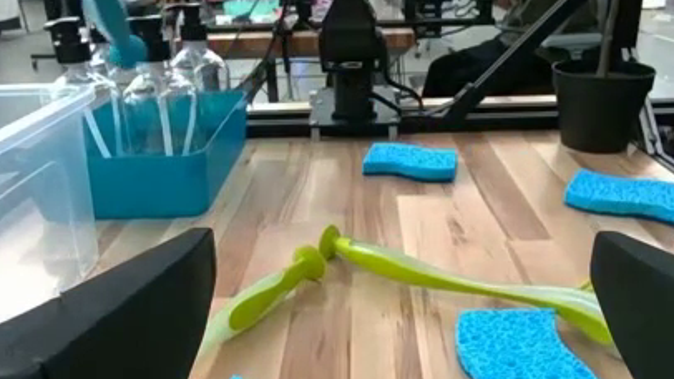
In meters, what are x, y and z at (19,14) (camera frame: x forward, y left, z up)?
(4.646, 2.710, 1.500)

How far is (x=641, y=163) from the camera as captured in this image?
622 millimetres

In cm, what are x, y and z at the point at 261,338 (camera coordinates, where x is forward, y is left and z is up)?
(37.2, 5.0, -10.0)

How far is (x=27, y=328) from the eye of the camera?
0.225ft

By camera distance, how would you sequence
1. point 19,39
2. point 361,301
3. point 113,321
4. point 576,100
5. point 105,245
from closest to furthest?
point 113,321 → point 361,301 → point 105,245 → point 576,100 → point 19,39

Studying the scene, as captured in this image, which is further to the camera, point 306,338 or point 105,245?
point 105,245

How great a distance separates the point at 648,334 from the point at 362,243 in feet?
1.15

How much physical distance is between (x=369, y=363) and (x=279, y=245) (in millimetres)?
174

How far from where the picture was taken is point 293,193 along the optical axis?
592 millimetres

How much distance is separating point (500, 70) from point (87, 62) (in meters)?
0.55

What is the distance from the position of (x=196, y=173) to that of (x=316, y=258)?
175 millimetres

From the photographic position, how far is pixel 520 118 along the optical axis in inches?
29.56

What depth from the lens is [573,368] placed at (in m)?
0.30

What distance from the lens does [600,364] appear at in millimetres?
328

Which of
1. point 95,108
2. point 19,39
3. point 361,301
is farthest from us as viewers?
point 19,39

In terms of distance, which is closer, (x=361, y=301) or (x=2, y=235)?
(x=2, y=235)

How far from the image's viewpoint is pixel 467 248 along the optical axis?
466 mm

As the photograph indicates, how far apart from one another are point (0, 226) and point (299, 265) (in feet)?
0.65

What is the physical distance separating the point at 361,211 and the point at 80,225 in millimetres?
251

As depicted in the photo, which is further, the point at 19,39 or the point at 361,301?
the point at 19,39

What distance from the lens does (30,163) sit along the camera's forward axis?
0.36m

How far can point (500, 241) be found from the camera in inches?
18.57

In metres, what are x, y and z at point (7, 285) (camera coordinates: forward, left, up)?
(0.353, 0.209, -0.060)
